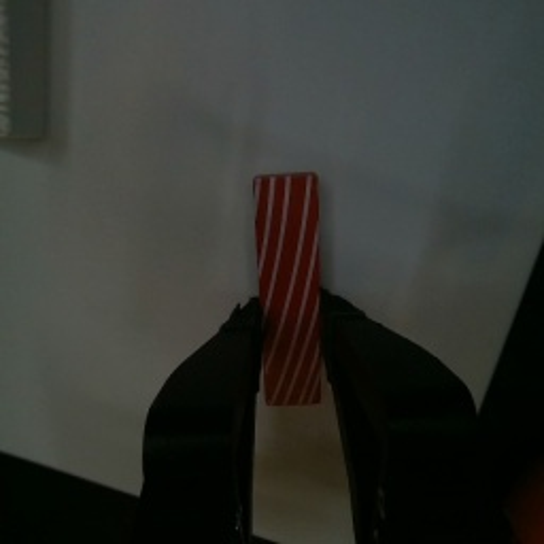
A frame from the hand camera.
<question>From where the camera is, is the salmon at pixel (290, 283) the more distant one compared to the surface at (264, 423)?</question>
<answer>No</answer>
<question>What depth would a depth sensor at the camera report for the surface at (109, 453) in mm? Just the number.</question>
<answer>179</answer>
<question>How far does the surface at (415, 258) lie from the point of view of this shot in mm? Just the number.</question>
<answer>138</answer>
